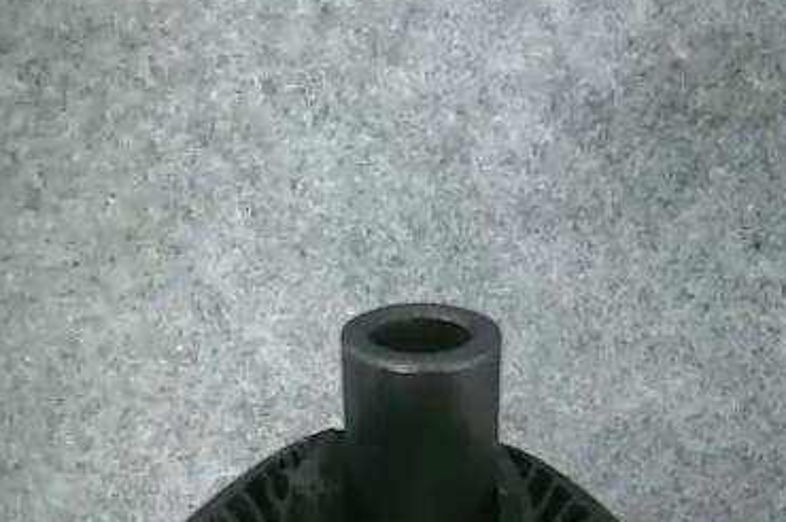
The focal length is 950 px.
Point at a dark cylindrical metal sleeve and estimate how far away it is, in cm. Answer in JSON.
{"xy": [430, 446], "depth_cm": 11.6}
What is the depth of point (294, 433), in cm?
24.1
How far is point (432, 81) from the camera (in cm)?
23.5
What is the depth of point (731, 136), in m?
0.229
